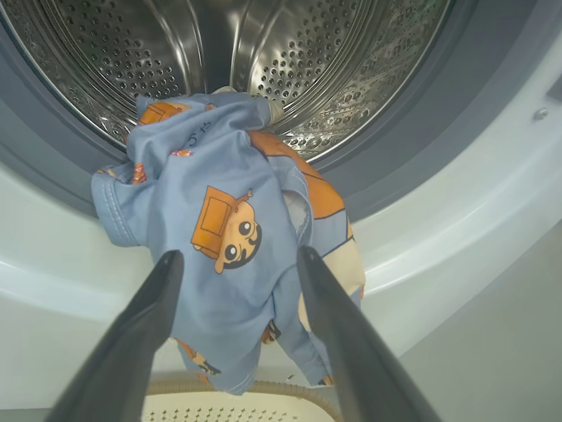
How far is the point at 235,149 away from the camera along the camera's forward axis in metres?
0.18

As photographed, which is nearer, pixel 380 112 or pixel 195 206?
pixel 195 206

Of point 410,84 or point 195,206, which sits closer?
point 195,206

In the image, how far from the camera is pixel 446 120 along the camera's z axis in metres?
0.19

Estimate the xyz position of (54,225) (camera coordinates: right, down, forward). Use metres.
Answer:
(-0.137, 0.009, 0.157)

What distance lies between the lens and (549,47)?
0.17m

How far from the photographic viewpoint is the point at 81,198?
150 millimetres

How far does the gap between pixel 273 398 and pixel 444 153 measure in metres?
0.28

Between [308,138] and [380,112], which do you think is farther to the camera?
[308,138]

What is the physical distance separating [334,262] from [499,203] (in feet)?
0.48

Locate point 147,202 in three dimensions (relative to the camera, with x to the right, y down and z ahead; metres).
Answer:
(-0.073, -0.005, 0.150)

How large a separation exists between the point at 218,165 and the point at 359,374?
130 millimetres

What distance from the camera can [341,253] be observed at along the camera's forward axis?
0.634 ft

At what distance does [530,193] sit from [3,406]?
0.52 meters

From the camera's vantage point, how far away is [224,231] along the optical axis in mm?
153

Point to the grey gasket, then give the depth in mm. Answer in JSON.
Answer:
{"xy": [19, 135], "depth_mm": 121}

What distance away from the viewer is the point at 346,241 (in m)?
0.20

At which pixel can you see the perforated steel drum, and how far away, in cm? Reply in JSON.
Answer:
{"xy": [331, 58], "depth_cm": 46.7}

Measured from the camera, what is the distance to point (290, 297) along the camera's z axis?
0.17 m
